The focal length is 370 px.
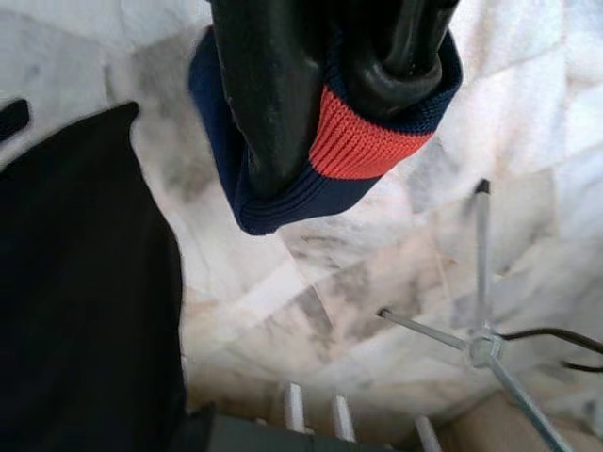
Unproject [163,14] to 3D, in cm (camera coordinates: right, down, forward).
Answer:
(-22.8, -35.6, 62.1)

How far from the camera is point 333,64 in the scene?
5.9 cm

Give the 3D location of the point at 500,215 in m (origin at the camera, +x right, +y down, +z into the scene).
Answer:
(0.489, -0.039, 0.928)

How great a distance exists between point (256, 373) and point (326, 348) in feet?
0.802

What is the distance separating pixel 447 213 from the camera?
35.87 inches

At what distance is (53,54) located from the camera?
63.8cm

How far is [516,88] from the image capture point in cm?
74.4

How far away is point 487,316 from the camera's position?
2.545ft

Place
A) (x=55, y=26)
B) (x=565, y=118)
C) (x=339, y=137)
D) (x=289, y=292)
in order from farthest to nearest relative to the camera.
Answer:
1. (x=289, y=292)
2. (x=565, y=118)
3. (x=55, y=26)
4. (x=339, y=137)

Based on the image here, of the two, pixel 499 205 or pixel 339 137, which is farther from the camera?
pixel 499 205

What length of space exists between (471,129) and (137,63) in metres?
0.660

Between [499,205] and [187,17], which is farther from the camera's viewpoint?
[499,205]

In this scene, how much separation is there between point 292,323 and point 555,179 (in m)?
0.761

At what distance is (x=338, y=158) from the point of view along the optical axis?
6.5cm

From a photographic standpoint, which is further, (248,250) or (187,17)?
(248,250)

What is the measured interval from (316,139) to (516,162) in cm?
92.8

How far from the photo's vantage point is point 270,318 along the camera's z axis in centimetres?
107.3

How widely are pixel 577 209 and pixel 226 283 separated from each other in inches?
35.52

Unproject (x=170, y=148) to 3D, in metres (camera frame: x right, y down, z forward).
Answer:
(-0.262, -0.164, 0.752)

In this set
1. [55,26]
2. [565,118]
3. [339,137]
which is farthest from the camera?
[565,118]

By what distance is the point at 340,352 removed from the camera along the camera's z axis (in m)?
1.194

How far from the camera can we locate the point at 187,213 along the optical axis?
84.6 centimetres

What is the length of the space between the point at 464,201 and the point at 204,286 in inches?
26.66
